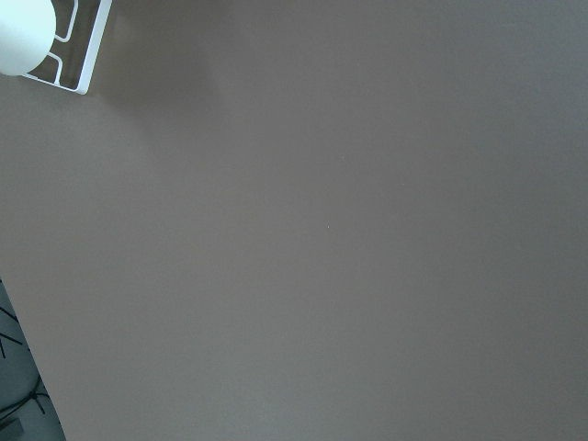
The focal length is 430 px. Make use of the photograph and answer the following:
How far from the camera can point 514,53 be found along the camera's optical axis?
0.363 metres

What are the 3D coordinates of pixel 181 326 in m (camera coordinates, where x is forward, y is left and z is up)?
(0.424, 0.112, -0.103)

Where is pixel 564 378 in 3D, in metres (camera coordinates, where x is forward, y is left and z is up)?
(0.373, -0.237, -0.136)

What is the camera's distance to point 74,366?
1.457 feet

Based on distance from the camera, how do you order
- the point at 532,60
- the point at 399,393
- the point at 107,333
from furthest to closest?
the point at 107,333
the point at 399,393
the point at 532,60

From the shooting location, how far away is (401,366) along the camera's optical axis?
1.291 feet

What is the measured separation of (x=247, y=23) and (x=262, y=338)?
29.7 cm

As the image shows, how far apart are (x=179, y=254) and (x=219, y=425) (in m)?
0.175

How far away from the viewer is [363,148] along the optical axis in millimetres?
386

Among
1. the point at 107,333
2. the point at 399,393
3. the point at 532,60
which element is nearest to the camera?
the point at 532,60

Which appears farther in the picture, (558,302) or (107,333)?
(107,333)

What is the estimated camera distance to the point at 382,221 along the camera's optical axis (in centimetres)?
38.8

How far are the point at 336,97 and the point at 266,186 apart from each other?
10.3cm

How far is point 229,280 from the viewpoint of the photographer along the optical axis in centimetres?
41.3

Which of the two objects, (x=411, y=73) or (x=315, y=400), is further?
(x=315, y=400)

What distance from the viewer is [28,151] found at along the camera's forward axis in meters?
0.437

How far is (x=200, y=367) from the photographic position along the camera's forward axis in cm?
42.3

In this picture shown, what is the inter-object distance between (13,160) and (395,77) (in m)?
0.390

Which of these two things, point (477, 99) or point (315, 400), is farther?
point (315, 400)

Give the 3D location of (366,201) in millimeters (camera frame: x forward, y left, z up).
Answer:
(389, -65, 19)

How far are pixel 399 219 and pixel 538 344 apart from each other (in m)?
0.163

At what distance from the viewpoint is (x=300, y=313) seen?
40.5cm

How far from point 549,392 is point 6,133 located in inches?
22.80
